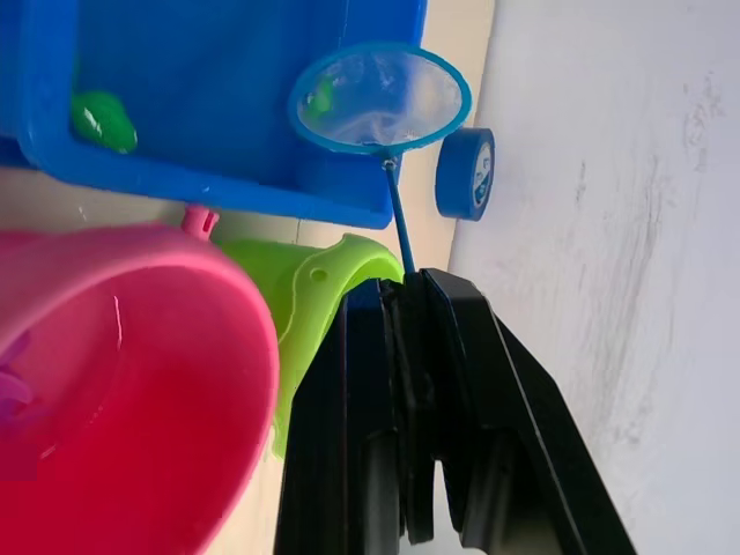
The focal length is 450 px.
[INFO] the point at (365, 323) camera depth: 0.070 meters
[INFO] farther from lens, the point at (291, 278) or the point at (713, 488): the point at (713, 488)
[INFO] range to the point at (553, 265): 0.631 meters
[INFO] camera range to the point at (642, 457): 0.585 meters
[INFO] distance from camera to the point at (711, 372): 0.546 meters
